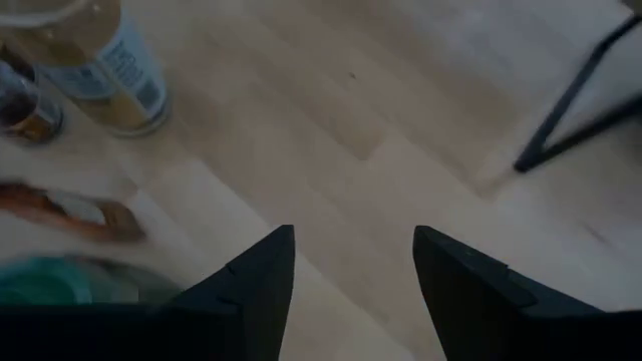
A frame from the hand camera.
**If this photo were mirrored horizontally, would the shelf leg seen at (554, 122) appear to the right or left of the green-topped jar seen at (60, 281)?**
left

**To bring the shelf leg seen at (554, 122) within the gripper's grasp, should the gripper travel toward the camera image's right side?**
yes

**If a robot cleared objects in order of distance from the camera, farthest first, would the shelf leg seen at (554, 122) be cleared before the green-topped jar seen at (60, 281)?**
yes

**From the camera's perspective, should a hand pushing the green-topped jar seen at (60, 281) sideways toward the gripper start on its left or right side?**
left

